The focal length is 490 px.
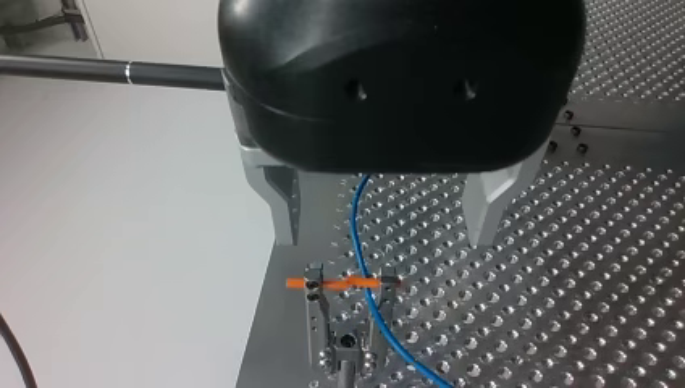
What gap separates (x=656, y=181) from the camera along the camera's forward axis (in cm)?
46.8

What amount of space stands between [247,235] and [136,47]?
1.717m

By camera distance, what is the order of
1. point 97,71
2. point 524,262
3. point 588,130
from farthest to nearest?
point 97,71 > point 588,130 > point 524,262

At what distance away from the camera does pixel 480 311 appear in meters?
0.359

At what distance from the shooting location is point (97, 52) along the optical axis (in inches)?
74.99

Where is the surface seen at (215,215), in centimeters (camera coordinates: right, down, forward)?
(-12.5, 0.6, 46.5)

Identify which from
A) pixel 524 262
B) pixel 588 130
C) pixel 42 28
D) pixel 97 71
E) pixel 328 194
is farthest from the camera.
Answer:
pixel 42 28

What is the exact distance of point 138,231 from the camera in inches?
17.73

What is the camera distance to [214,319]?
0.382 m

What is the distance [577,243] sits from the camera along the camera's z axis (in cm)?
40.8

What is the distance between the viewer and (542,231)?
417 mm

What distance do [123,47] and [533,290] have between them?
1.928m

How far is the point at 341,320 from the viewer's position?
13.79 inches

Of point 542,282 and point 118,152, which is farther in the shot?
point 118,152

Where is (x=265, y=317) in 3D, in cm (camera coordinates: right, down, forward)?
(-5.9, 7.7, 35.0)

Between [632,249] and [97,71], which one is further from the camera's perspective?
[97,71]

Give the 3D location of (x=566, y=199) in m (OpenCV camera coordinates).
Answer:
(0.199, -0.009, 0.449)

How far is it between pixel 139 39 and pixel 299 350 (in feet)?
6.043

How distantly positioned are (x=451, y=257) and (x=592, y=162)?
20.2 centimetres

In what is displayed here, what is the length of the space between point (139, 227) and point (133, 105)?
0.215m

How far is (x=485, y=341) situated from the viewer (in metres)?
0.340

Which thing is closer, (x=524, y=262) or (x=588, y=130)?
(x=524, y=262)

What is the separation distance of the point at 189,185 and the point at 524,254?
0.324 meters
